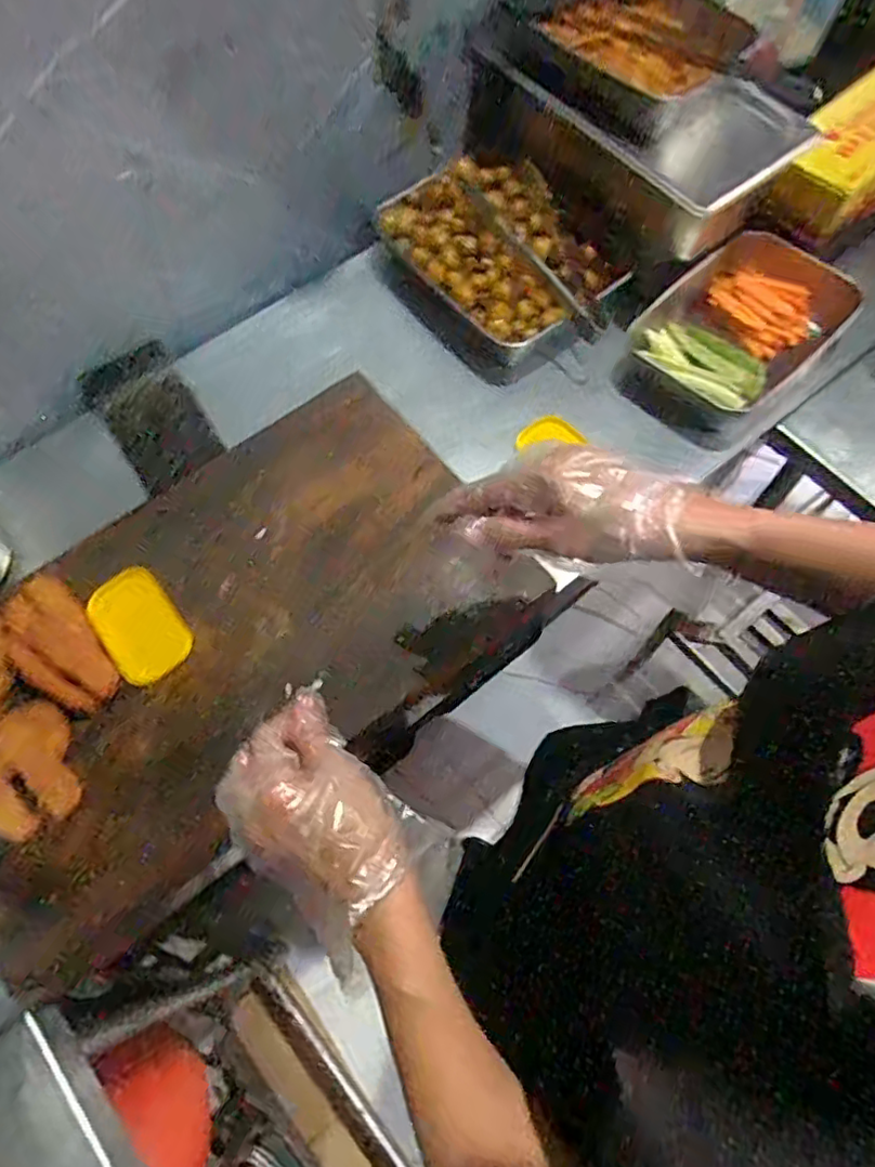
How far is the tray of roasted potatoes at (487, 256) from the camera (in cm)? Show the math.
Edges: (442, 169), (565, 349)
Physical size ≈ 23.5 cm
Size in the image = √((565 − 442)² + (349 − 169)²) = 218 px
Focal length ≈ 650 px
Distance = focal length × physical size ÷ size in the image = 650 × 23.5 ÷ 218 = 70.1 cm
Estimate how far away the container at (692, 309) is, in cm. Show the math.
Edges: (810, 254), (650, 415)
Physical size ≈ 23.0 cm
Size in the image = √((810 − 650)² + (415 − 254)²) = 227 px
Distance = focal length × physical size ÷ size in the image = 650 × 23.0 ÷ 227 = 65.9 cm
